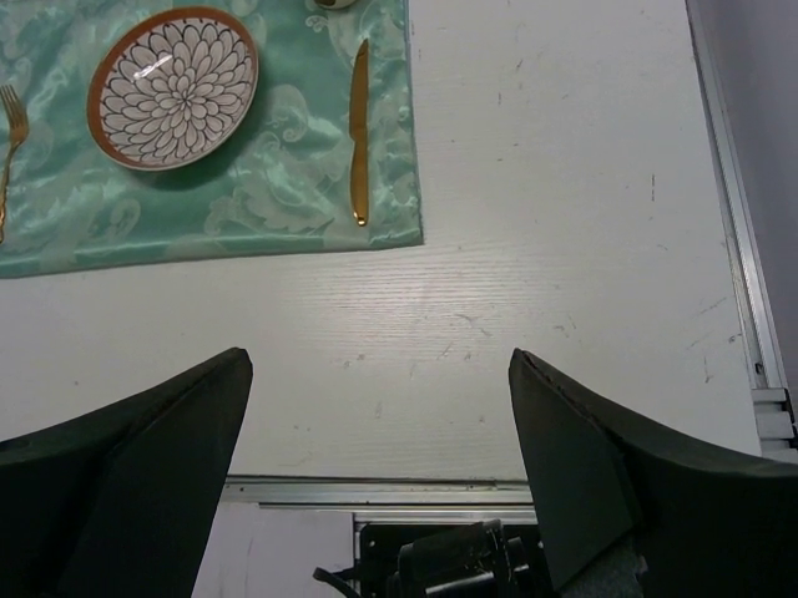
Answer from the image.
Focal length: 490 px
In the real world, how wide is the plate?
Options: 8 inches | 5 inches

8 inches

